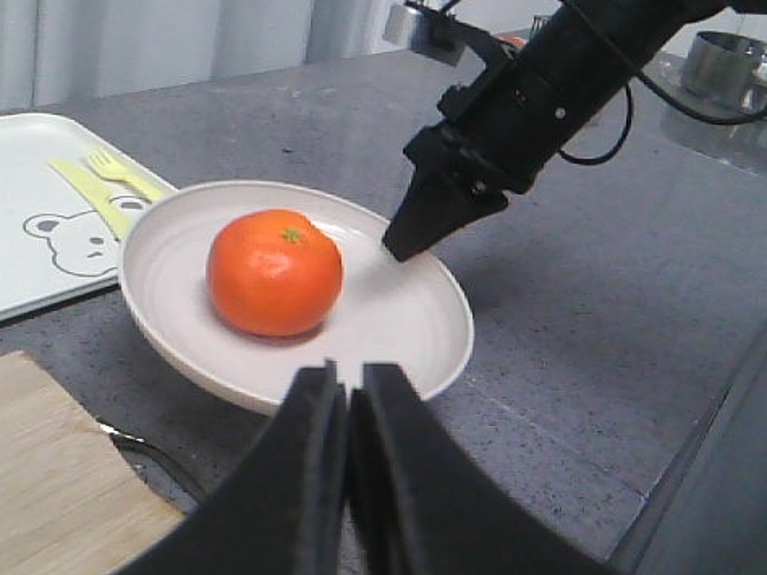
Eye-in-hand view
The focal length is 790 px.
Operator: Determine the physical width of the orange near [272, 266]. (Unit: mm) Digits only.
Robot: 72
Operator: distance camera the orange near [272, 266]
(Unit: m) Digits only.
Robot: 0.404
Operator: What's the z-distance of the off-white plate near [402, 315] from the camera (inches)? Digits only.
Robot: 18.6
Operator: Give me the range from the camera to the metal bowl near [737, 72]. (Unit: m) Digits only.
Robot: 1.275
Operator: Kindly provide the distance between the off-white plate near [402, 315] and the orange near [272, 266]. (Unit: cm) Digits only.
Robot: 10.3
